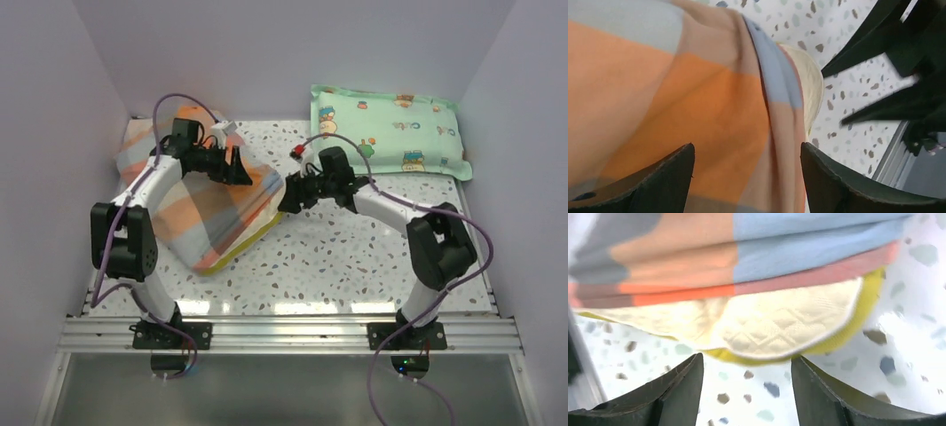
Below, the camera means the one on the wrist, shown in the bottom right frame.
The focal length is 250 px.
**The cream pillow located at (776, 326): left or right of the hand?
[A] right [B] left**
[A] right

